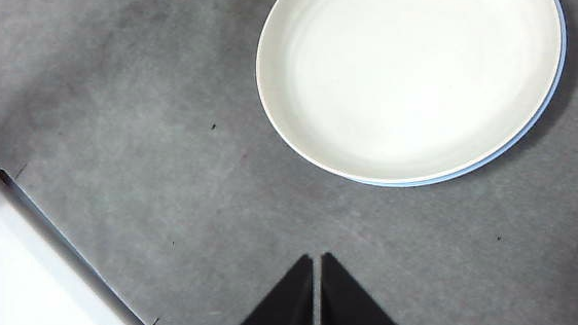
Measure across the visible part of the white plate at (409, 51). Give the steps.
Physical size ≈ 21.0 cm
Edges: (257, 55), (565, 55)
Apparent size = 565 − 257 = 308 px
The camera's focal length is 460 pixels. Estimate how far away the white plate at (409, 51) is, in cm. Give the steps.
Distance = focal length × physical size ÷ apparent size = 460 × 21.0 ÷ 308 = 31.4 cm
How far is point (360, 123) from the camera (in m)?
0.336
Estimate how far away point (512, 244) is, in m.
0.281
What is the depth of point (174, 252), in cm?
36.0
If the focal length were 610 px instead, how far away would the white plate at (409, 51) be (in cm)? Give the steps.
Distance = focal length × physical size ÷ apparent size = 610 × 21.0 ÷ 308 = 41.6 cm
